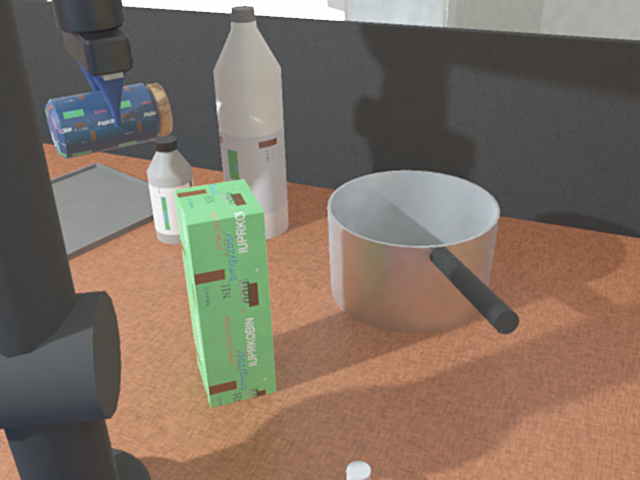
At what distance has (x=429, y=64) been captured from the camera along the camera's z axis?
42.76 inches

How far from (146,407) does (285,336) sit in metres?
0.175

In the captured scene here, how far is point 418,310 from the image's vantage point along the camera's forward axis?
2.509 feet

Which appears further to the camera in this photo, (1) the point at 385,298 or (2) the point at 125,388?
(1) the point at 385,298

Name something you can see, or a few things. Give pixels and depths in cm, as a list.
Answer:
- bottle [163,184]: 92.8 cm
- box [228,289]: 62.5 cm

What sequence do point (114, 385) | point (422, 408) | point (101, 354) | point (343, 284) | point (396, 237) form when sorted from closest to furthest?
point (101, 354)
point (114, 385)
point (422, 408)
point (343, 284)
point (396, 237)

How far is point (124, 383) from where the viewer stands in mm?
718

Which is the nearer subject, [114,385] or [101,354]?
[101,354]

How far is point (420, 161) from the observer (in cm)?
117.0

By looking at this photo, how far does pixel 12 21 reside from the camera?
0.377 meters

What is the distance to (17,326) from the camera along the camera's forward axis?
427mm

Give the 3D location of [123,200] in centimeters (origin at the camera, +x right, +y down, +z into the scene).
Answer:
(-31.2, -6.3, 109.3)

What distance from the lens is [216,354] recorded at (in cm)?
65.4

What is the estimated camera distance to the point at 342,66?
1.145m

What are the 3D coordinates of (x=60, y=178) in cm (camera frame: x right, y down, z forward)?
(-43.9, -10.4, 116.2)

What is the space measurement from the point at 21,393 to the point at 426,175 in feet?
1.931

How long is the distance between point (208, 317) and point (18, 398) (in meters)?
0.215

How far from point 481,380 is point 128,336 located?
15.59 inches
